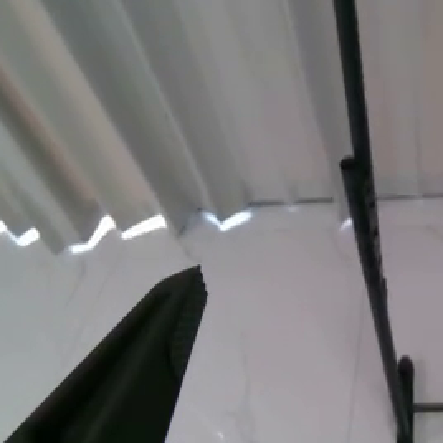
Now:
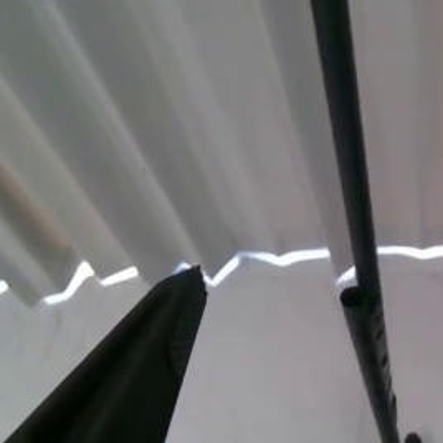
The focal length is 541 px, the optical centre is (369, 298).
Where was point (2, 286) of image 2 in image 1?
[33, 234]
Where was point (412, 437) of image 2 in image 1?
[405, 359]
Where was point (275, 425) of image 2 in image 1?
[281, 352]
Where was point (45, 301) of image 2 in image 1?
[70, 250]
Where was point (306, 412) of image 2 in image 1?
[310, 340]
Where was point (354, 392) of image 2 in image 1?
[353, 324]
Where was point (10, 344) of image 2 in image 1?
[40, 286]
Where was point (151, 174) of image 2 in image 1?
[171, 126]
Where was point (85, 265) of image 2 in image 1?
[107, 218]
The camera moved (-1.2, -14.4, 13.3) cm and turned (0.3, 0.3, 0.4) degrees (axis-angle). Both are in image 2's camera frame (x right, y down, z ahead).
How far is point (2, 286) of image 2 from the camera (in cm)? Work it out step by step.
Match in image 1: (33, 234)
Lens distortion: too large to triangulate
Depth by eye ≈ 155.2 cm
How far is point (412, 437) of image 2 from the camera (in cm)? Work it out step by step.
Match in image 1: (405, 359)
Lens distortion: small
Without the rotation = (405, 359) rotated by (-0.3, -0.3, -0.4) degrees = (403, 362)
Parallax in y = 362 - 437 = -75 px
Pixels from centre = 362 - 298 = 64 px
Depth = (focal length * move down - pixels from centre * move ahead) / parallax = (541 * (-14.4) - 64 * 13.3) / (-75) = (-7790.4 - 851.2) / (-75) = -8641.6 / (-75) = 115.2 cm
